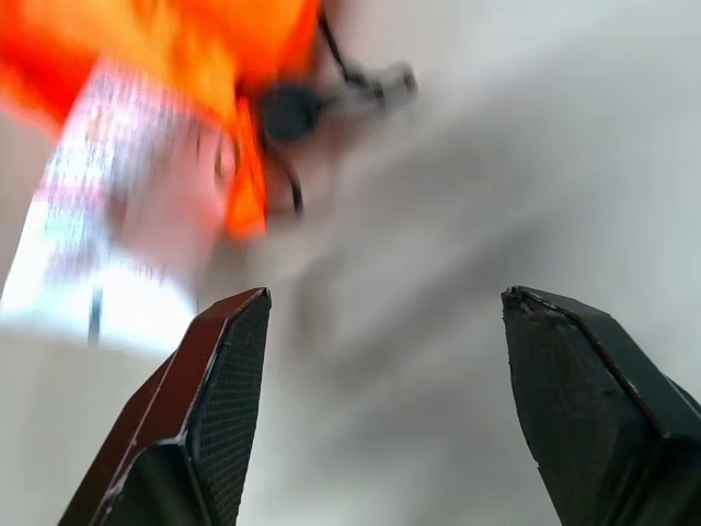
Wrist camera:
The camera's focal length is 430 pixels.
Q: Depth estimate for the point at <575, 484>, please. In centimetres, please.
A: approximately 6.7 centimetres
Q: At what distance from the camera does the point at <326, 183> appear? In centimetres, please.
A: approximately 13.4 centimetres
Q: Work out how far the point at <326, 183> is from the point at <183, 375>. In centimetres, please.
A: approximately 8.4 centimetres
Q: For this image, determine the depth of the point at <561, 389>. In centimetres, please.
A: approximately 7.1 centimetres
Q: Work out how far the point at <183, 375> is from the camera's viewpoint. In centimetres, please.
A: approximately 6.4 centimetres
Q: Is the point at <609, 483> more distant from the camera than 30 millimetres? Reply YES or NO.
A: YES
